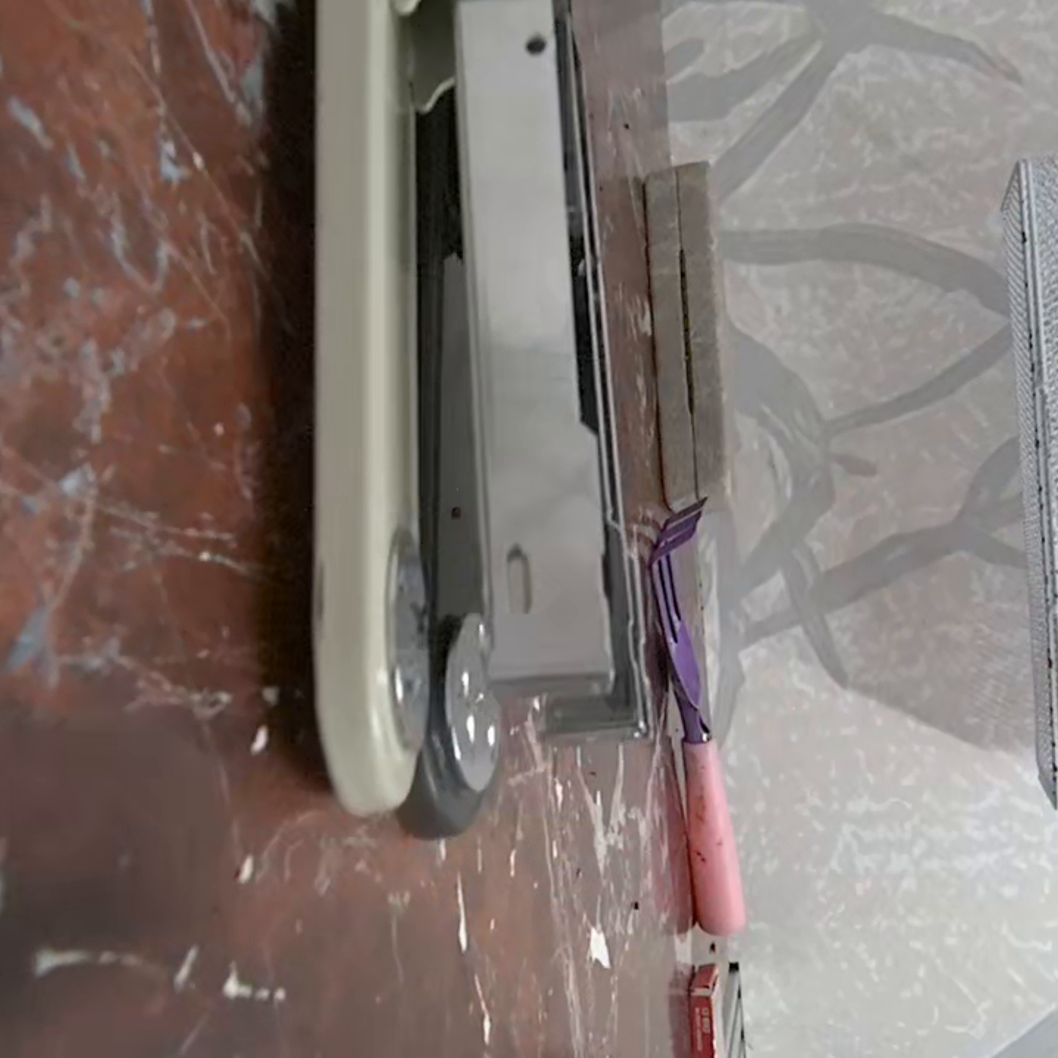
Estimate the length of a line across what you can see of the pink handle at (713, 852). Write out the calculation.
Actual size ~ 9.9 cm
Edge pixels: (702, 741), (722, 936)
Apparent size = sqrt((722 - 702)**2 + (936 - 741)**2) = 196 px
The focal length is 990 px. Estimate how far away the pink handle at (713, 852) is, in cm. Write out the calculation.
Distance = focal length * actual size / apparent size = 990 * 9.9 / 196 = 50.0 cm
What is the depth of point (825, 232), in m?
0.686
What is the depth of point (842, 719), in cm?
70.7
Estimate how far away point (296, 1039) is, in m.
0.125
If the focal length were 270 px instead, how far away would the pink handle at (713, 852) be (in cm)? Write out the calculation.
Distance = focal length * actual size / apparent size = 270 * 9.9 / 196 = 13.6 cm
